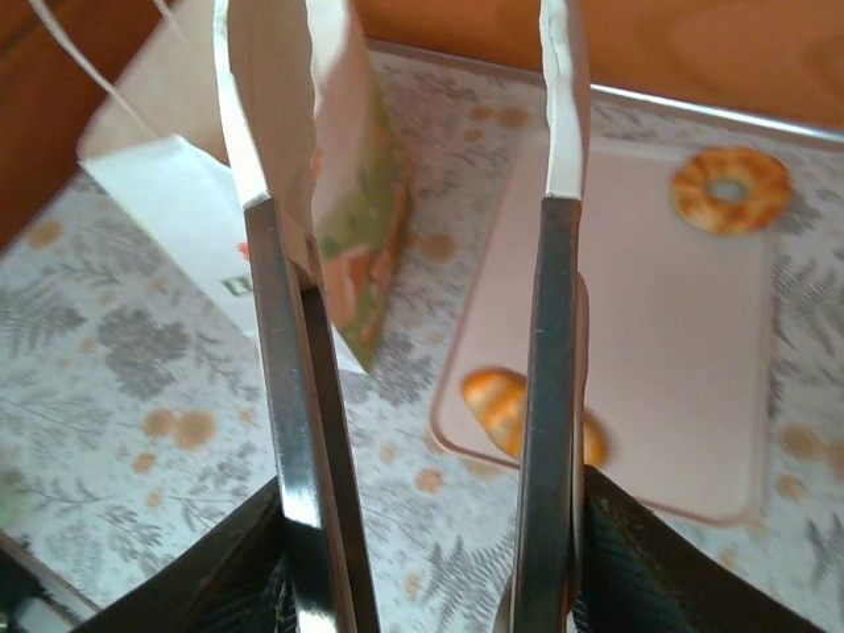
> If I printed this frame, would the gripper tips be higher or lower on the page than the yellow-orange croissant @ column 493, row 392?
lower
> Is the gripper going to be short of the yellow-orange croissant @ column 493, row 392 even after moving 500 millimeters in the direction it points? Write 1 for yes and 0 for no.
0
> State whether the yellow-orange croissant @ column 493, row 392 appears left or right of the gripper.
right
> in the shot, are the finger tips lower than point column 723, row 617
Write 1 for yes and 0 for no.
0
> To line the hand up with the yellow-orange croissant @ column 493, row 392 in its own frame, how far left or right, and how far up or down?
55 millimeters right, then 176 millimeters down
